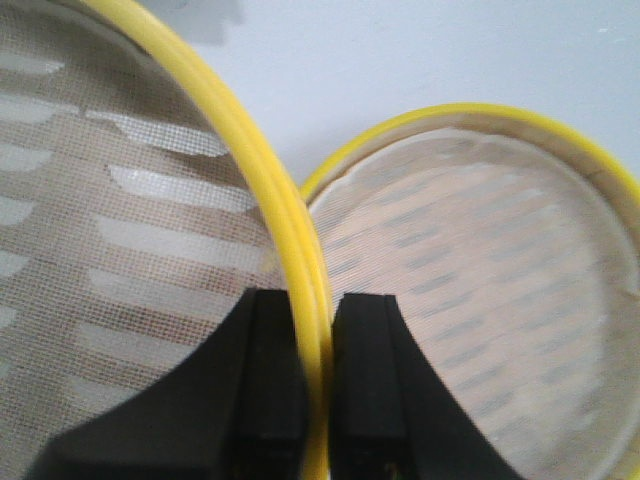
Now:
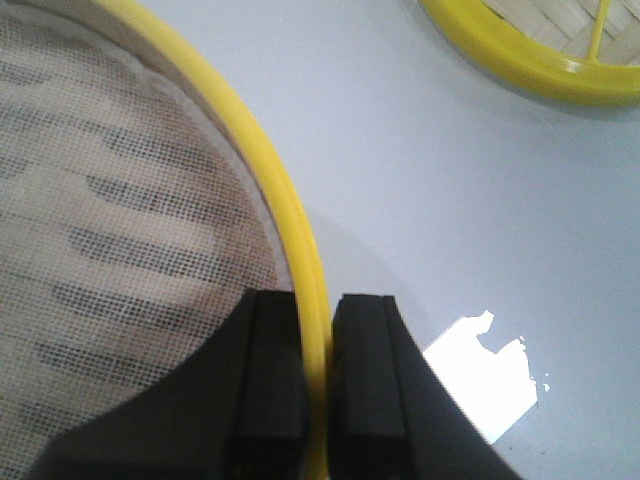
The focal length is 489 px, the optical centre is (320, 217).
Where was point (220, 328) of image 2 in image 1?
on the gripper
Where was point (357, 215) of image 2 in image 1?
out of view
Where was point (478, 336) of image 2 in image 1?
out of view
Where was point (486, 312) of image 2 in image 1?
out of view
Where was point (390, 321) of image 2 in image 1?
on the gripper
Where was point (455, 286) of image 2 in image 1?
out of view
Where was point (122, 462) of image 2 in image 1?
on the gripper
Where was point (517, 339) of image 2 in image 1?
out of view
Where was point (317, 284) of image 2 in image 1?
moved
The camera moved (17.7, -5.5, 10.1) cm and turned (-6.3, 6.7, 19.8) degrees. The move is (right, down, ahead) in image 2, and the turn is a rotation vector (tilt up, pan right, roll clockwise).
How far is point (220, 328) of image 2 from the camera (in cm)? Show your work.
Match in image 1: it moves with the camera, so can't triangulate
Estimated depth ≈ 9.5 cm
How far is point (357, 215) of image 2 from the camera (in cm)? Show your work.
Match in image 1: out of view, so can't triangulate
Estimated depth ≈ 23.4 cm
